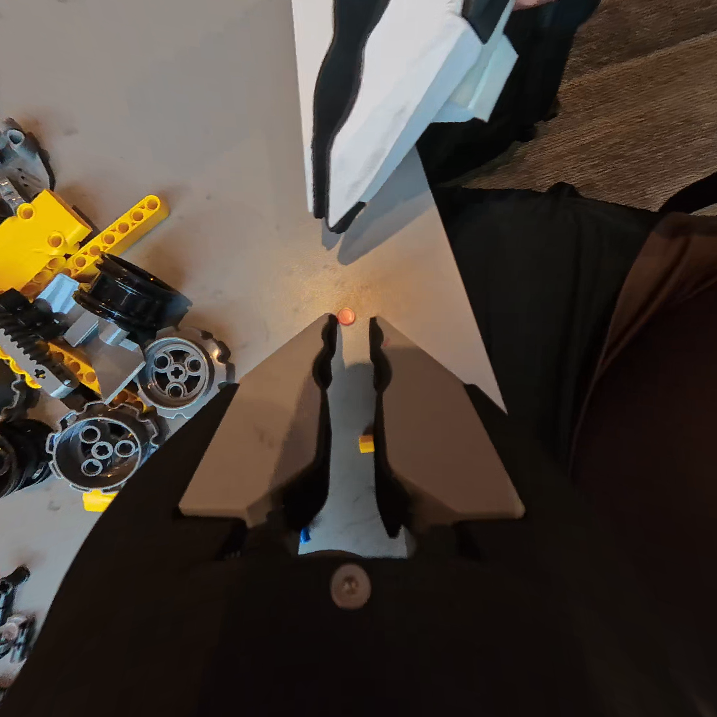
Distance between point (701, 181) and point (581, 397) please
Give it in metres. They're about 0.340 metres apart.
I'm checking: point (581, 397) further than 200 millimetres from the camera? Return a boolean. True
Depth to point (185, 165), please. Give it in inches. 6.0 inches or so.
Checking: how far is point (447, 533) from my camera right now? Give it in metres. Depth: 0.061 metres.
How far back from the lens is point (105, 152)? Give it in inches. I'd say 5.9 inches.
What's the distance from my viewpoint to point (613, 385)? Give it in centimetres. Point (613, 385) sits about 22.6 centimetres away.
